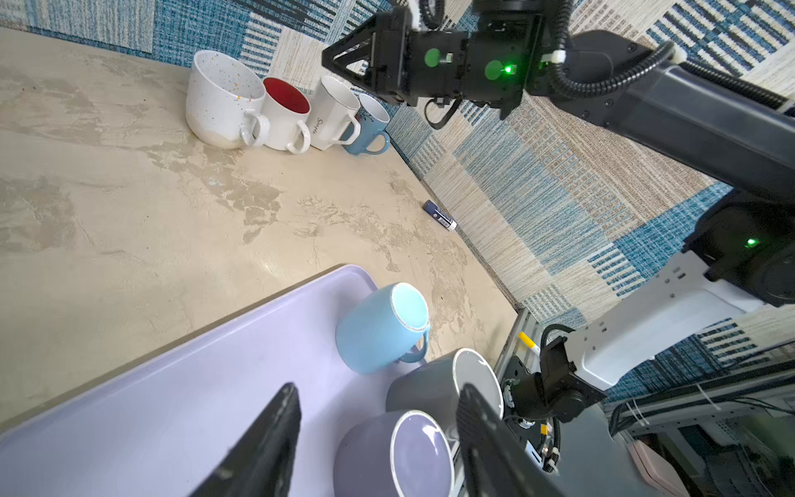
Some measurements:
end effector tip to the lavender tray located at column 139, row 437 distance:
9.4 inches
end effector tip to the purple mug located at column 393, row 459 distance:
7.3 inches
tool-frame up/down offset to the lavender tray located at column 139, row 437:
5.3 inches down
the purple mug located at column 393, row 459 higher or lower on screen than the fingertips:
lower
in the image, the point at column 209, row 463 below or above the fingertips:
below
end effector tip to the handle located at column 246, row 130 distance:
16.0 inches
